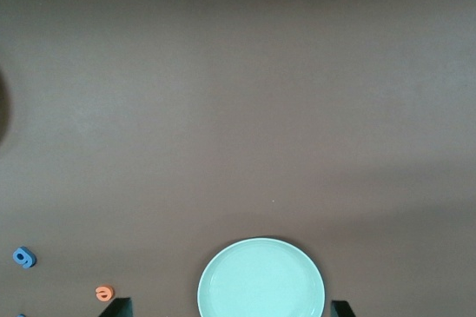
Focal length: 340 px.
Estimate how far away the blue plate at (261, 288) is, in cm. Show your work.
Real size ≈ 19.9 cm
Edges: (197, 296), (324, 296)
Apparent size = 324 − 197 = 127 px
Depth = focal length × real size / apparent size = 340 × 19.9 / 127 = 53.3 cm
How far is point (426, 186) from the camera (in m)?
0.514
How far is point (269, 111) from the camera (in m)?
0.498
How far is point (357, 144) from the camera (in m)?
0.505
